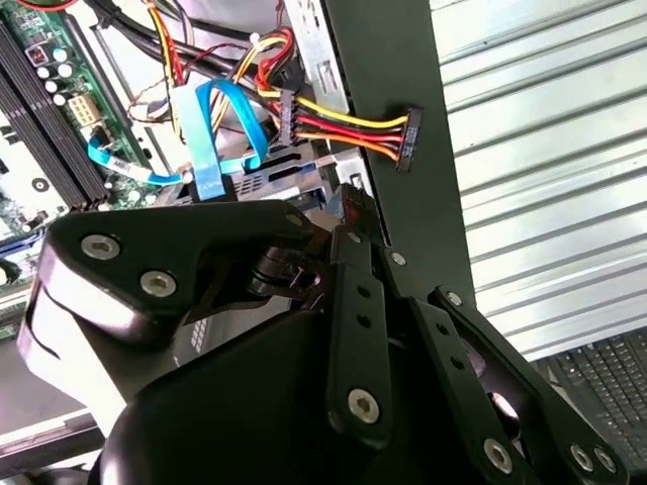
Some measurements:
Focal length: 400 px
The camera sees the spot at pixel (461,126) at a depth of 13.5 in.
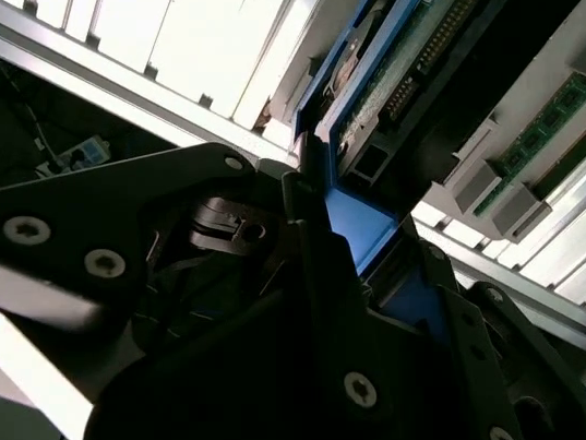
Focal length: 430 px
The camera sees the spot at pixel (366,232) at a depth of 5.0 in.
